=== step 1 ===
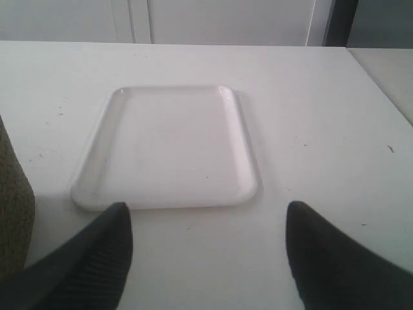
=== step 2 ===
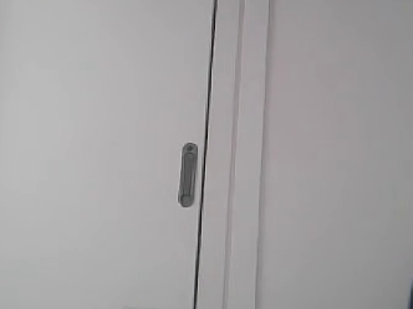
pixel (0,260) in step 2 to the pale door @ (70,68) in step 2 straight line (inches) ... 18.8
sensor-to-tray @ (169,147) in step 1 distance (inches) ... 15.7
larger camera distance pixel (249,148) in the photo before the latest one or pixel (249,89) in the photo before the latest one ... pixel (249,89) in the photo before the latest one
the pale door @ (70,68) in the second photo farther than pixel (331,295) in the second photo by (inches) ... 8.8
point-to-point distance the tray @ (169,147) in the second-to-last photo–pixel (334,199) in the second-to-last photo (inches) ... 7.8
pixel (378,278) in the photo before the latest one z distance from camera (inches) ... 2.7
